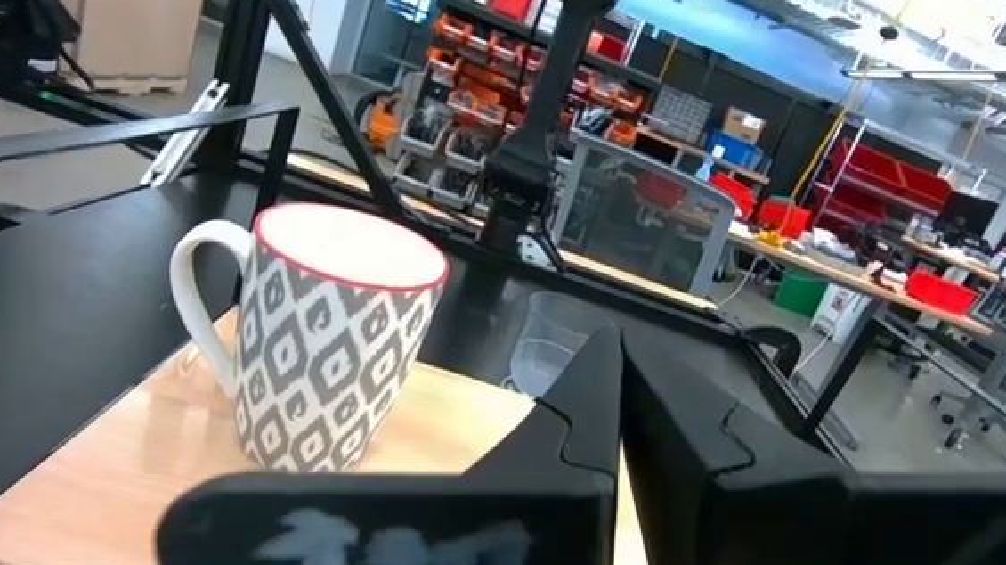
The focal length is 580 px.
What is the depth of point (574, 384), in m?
0.079
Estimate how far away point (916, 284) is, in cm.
253.8
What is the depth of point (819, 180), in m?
4.003
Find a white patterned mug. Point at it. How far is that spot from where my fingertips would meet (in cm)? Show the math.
Where the fingertips would meet: at (615, 352), depth ≈ 10.9 cm
White patterned mug: at (346, 275), depth ≈ 22.3 cm
Forward = object depth - fingertip depth = 22.3 - 10.9 = 11.4 cm
Right of the fingertips ≈ -9.3 cm
Down from the fingertips ≈ -1.0 cm
Distance = √(forward² + right² + down²) = √(11.4² + (-9.3)² + (-1.0)²) = 14.7 cm
